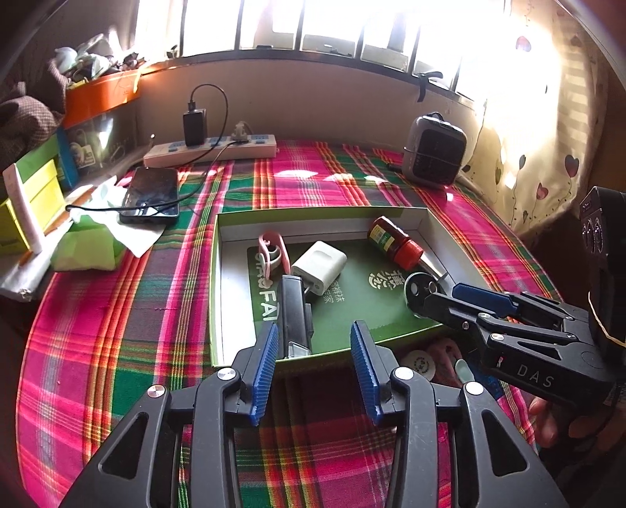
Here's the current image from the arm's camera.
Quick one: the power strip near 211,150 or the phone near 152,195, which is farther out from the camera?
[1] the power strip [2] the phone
1
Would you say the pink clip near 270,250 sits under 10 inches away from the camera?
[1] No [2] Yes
2
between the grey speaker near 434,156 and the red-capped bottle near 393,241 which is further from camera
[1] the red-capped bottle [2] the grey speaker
2
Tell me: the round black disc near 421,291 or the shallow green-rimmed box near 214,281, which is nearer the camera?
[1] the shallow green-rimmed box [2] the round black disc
1
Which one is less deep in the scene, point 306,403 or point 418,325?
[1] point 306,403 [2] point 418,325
1
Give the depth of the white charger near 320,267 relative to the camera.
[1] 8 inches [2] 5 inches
1
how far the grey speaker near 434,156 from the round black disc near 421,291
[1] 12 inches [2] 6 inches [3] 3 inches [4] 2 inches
1
